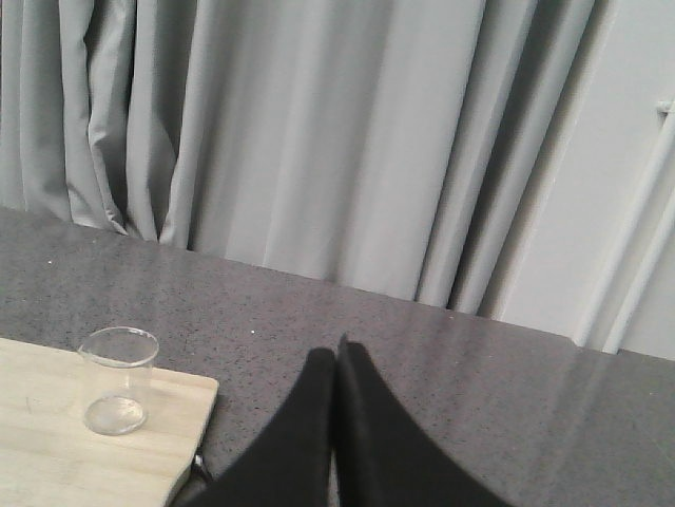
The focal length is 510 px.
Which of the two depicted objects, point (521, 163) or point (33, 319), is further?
point (521, 163)

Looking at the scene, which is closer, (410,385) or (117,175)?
(410,385)

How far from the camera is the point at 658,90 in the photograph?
677 mm

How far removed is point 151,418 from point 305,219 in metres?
0.400

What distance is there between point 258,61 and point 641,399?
661mm

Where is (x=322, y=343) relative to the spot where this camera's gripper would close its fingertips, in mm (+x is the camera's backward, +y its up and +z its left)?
(-480, -85, 22)

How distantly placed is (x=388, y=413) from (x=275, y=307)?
578 mm

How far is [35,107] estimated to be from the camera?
69.3cm

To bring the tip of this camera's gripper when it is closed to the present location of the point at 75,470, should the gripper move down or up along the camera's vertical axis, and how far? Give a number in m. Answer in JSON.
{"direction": "down", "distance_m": 0.114}

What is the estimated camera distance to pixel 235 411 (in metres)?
0.451

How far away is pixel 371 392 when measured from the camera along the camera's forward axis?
3.56 inches

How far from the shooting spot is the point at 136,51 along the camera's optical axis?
66.3 cm

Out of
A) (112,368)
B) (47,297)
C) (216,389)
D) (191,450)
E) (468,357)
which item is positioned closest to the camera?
(112,368)

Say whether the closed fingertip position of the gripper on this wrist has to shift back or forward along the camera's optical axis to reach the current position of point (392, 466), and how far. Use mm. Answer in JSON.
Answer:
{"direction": "back", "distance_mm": 48}

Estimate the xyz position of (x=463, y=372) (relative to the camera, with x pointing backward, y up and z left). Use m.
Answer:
(-0.610, -0.153, -0.144)

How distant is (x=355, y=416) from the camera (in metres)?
0.084

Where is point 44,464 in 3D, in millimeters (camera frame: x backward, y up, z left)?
(-333, -142, 189)

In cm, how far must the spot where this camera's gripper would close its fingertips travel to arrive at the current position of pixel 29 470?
30.6

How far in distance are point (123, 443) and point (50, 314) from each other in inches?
8.94

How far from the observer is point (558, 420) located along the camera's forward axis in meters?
0.559

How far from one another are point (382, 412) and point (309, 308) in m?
0.592

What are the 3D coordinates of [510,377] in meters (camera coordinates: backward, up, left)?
(-0.625, -0.162, -0.204)

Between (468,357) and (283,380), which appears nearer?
(283,380)

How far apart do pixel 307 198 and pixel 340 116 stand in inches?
4.78

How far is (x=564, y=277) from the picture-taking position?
2.491 feet

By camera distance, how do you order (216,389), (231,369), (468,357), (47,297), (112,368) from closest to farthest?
(112,368), (216,389), (231,369), (47,297), (468,357)

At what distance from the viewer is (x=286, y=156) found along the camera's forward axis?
0.710 m
